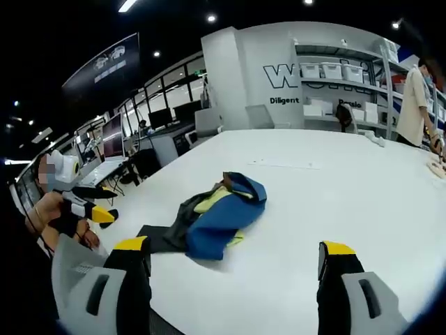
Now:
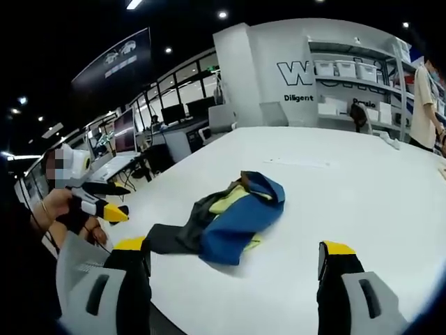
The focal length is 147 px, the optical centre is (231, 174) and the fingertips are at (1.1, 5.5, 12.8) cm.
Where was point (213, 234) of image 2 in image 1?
[197, 232]
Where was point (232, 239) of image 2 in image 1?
[215, 236]
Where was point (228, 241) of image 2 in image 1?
[211, 238]
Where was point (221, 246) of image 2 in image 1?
[205, 243]
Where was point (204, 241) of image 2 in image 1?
[189, 239]
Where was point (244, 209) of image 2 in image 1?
[227, 208]
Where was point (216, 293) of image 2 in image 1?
[202, 288]
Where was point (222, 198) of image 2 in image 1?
[206, 198]
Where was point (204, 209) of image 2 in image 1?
[189, 209]
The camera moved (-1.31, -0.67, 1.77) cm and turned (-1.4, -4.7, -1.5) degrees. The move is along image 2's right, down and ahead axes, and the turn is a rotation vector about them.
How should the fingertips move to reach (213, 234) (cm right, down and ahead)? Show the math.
In image 1: (197, 232)
Lens distortion: small
Without the rotation = (197, 232) rotated by (1.4, 4.7, 1.5) degrees = (208, 226)
Shift in y = 226 - 234 = -8 px, too small to triangulate
Estimated depth ~ 24.9 cm
Right of the camera ~ -3.3 cm
Down from the camera ~ 10.8 cm
Offset = (right, down, depth) - fingertips = (-3.3, 10.8, 24.9) - (1.1, 5.5, 12.8) = (-4.4, 5.3, 12.1) cm
Between the fingers? no
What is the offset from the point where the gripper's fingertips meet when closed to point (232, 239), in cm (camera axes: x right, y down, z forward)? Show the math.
In image 1: (215, 236)
Lens distortion: small
Without the rotation = (215, 236) rotated by (1.4, 4.7, 1.5) degrees = (226, 231)
Shift in y = 231 - 239 = -8 px, too small to triangulate
Estimated depth ~ 25.2 cm
Right of the camera ~ 0.2 cm
Down from the camera ~ 11.7 cm
Offset = (right, down, depth) - fingertips = (0.2, 11.7, 25.2) - (1.1, 5.5, 12.8) = (-0.9, 6.2, 12.4) cm
Between the fingers? no
